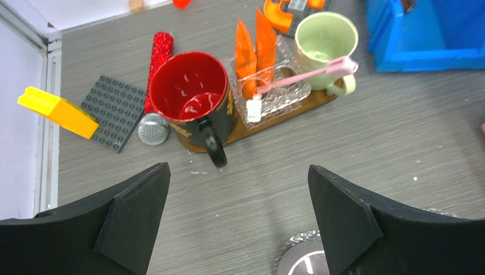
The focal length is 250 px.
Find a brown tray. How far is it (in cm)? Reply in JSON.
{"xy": [317, 98], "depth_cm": 41.4}
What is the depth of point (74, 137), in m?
0.47
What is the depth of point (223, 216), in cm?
39.0
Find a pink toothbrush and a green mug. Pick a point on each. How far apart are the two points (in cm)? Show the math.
Pink toothbrush: pixel (341, 67), depth ~ 26.5 cm
Green mug: pixel (325, 34), depth ~ 39.2 cm
Gap in the image plane ~ 9.2 cm
Depth gap = 39.2 - 26.5 = 12.7 cm
Straight-line distance = sqrt(gap in the image plane**2 + depth gap**2) = sqrt(9.2**2 + 12.7**2) = 15.7 cm
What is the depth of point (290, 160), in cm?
41.0
